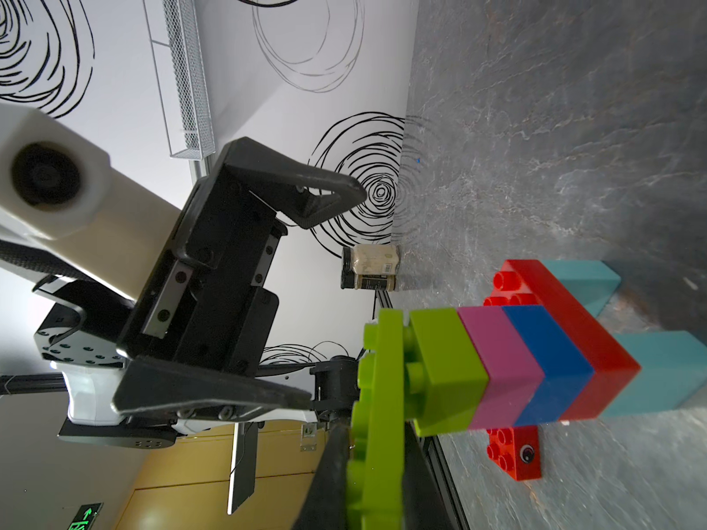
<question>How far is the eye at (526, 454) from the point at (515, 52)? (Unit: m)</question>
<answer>0.279m</answer>
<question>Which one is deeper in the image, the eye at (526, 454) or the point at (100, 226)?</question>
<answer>The eye at (526, 454)</answer>
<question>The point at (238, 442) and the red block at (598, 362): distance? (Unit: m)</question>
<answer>1.009m</answer>
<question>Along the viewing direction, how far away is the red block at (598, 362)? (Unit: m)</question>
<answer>0.098m</answer>
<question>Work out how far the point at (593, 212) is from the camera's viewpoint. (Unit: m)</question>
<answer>0.157m</answer>
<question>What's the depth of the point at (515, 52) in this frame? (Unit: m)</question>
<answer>0.226m</answer>
